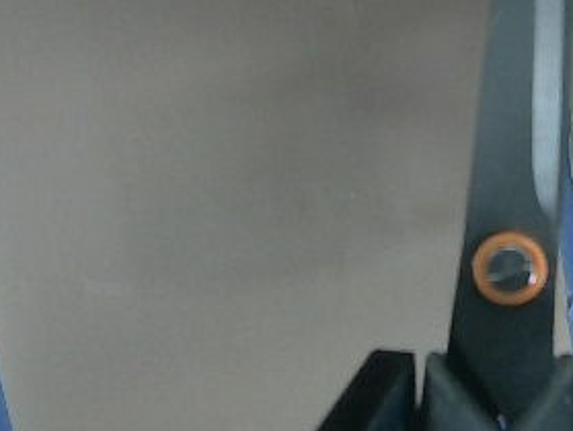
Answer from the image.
**Question:** Guess how far the point at <469, 214> is from the lens. Measure in centimeters. Answer in a sentence.
**Answer:** The distance from the camera to the point at <469, 214> comes out to 14.0 cm.

**Question:** camera to the point at <233, 134> distance pls
Measure in centimeters. Answer in a sentence.
**Answer:** The range from the camera to the point at <233, 134> is 36.7 cm.

**Question:** Find the depth of the point at <97, 218>. Measure in centimeters. Answer in a sentence.
**Answer:** The distance from the camera to the point at <97, 218> is 38.4 cm.

**Question:** Distance between the point at <346, 247> and the point at <11, 294> please
Measure in centimeters. Answer in a sentence.
**Answer:** The distance of the point at <346, 247> from the point at <11, 294> is about 13.3 cm.

**Question:** The point at <346, 175> — depth? Measure in centimeters. Answer in a sentence.
**Answer:** Measured from the camera, the point at <346, 175> is 36.3 cm away.

